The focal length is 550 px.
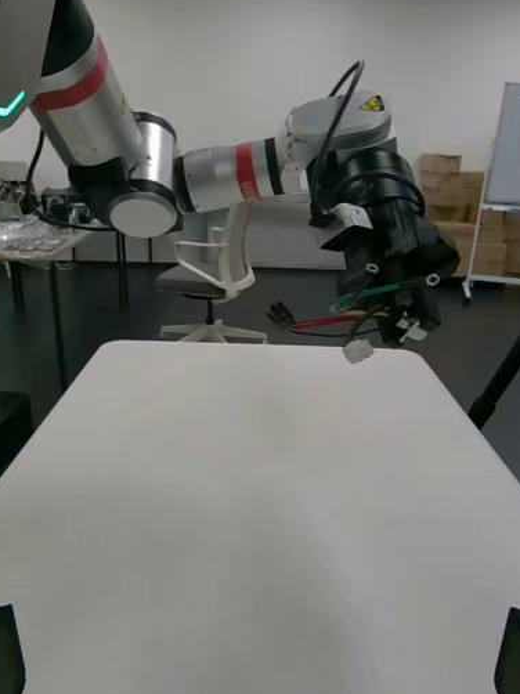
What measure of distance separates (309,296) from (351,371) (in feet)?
10.777

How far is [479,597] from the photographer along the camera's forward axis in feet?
1.855

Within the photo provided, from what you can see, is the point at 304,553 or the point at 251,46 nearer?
the point at 304,553

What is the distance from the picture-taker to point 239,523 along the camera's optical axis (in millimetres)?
665

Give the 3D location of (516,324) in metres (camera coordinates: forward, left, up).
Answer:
(3.936, -1.872, 0.165)

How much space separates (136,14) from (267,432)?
190.77 inches

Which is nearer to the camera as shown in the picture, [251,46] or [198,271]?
[198,271]

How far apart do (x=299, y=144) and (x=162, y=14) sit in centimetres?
484.3

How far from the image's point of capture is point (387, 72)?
4.688 m

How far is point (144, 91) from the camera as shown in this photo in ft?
15.624

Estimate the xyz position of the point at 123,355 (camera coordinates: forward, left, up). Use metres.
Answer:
(1.155, 0.288, -0.020)

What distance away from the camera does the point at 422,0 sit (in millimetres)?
4533

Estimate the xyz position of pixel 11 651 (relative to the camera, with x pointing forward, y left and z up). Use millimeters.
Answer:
(90, 42, -52)

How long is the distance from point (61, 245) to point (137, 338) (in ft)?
3.274

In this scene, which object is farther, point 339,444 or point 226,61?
point 226,61

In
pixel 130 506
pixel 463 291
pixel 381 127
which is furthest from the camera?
pixel 463 291

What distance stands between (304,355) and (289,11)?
4.412m

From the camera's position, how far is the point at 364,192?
531 mm

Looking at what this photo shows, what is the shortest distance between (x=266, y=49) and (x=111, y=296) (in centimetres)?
251.1

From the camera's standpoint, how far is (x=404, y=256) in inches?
19.56

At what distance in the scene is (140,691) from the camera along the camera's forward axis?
455 millimetres

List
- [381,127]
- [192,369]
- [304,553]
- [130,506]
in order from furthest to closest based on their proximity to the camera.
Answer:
[192,369] → [130,506] → [304,553] → [381,127]

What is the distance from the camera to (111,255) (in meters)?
4.821
